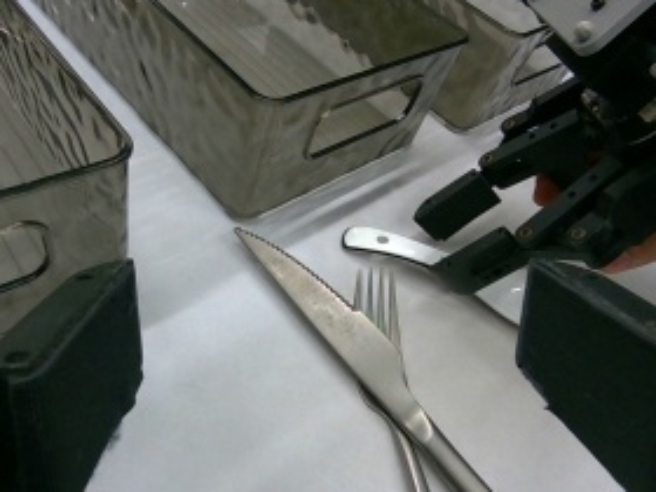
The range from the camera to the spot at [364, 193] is 30.2 cm.
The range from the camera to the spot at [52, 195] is 15.4 cm.
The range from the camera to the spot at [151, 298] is 22.0 cm.
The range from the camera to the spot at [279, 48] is 37.6 cm.
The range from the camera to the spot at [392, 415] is 21.3 cm.
